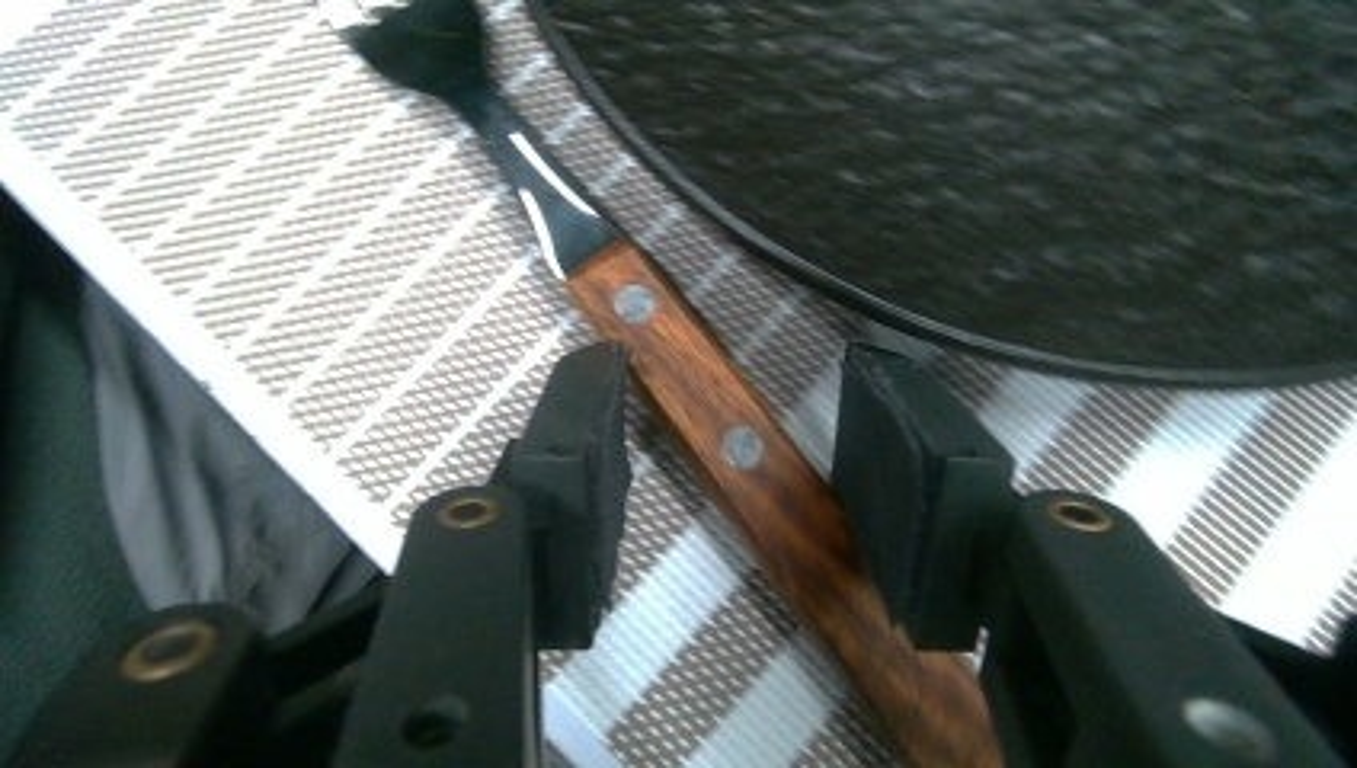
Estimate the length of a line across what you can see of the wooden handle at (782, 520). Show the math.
Real span: about 1.2 cm
Opposite edges: (750, 544), (827, 487)
Span in pixels = sqrt((827 - 750)^2 + (544 - 487)^2) = 96 px
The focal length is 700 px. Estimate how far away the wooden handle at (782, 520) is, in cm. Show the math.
Depth = focal length * real span / span in pixels = 700 * 1.2 / 96 = 8.8 cm
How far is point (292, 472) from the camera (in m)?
0.112
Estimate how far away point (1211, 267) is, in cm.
9.9
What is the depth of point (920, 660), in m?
0.084
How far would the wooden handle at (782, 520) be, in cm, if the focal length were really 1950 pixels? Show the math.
Depth = focal length * real span / span in pixels = 1950 * 1.2 / 96 = 24.4 cm
